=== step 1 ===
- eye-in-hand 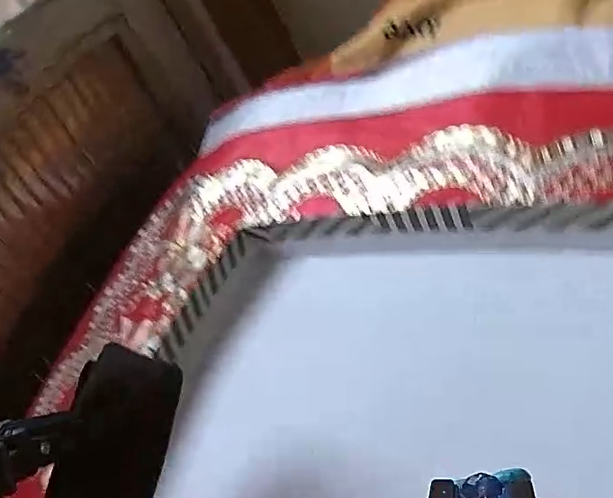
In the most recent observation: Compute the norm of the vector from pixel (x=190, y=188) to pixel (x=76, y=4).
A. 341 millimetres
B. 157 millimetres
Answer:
A
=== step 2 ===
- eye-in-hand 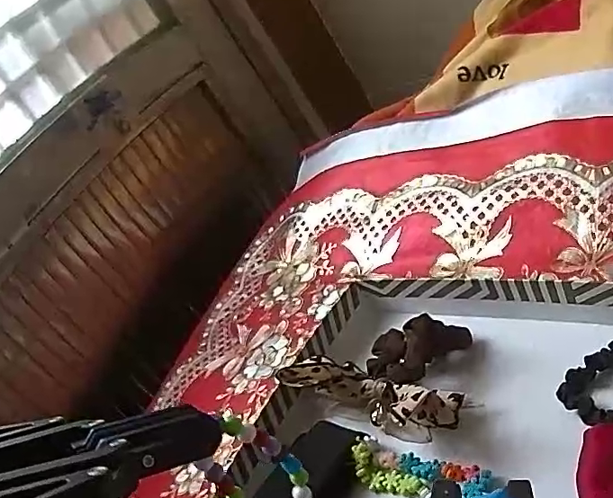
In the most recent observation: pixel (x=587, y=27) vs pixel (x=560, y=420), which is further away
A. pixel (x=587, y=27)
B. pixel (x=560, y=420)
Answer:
A
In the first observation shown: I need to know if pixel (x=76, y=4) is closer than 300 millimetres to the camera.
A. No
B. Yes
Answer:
A
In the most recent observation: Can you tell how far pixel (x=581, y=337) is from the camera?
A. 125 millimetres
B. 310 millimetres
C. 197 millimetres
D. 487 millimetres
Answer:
B
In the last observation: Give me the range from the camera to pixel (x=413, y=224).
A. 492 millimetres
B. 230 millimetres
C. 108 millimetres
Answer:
A
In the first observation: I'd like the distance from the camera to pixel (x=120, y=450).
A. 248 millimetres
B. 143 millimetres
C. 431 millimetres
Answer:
A
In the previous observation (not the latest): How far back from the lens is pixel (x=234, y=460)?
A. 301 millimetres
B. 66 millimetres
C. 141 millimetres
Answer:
A
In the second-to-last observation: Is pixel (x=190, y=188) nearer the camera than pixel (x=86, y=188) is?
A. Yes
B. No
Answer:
A
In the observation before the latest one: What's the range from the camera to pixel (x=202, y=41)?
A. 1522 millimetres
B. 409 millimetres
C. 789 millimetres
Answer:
C
